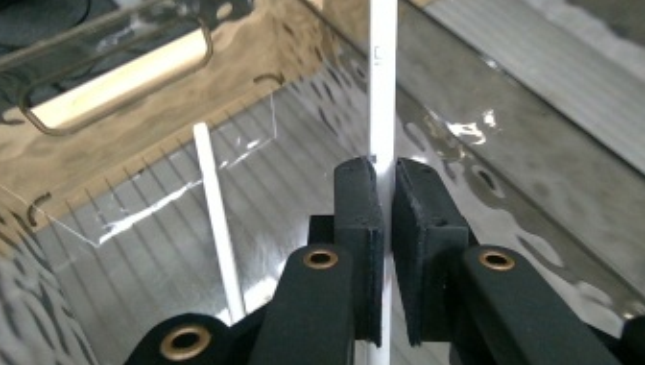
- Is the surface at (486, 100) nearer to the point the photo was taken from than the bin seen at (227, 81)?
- yes
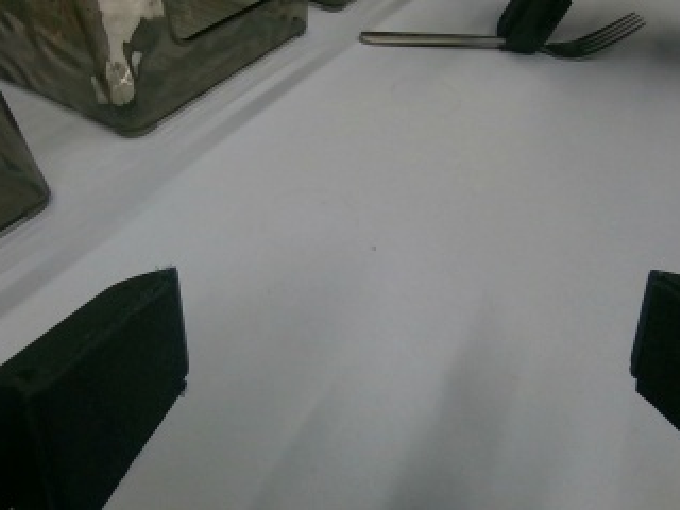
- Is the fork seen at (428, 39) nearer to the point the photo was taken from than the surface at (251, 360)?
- no
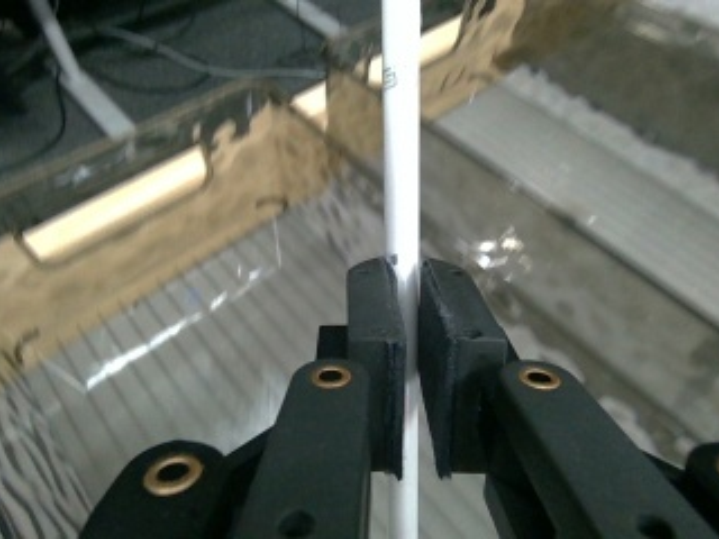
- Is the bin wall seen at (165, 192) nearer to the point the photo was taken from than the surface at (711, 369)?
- no
